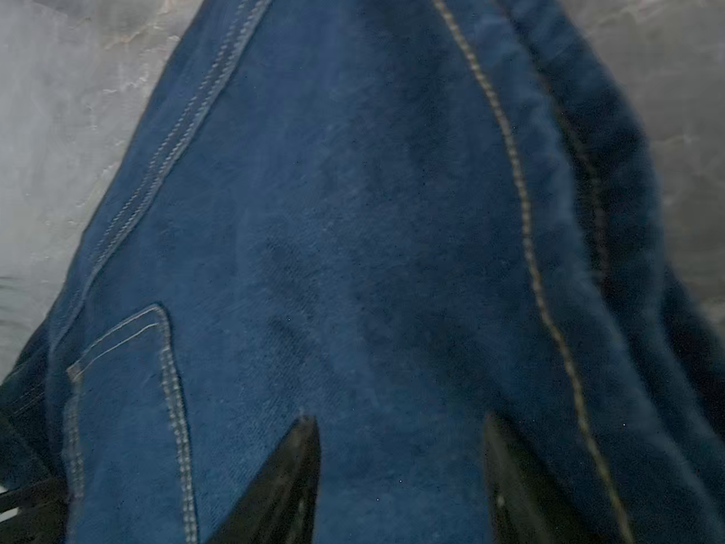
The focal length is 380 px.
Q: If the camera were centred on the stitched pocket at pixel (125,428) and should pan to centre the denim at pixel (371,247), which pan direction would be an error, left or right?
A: left
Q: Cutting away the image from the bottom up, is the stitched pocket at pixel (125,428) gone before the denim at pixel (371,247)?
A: yes
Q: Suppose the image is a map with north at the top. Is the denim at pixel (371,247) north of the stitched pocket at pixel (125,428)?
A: yes
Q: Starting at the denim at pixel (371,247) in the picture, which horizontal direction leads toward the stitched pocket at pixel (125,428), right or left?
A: left
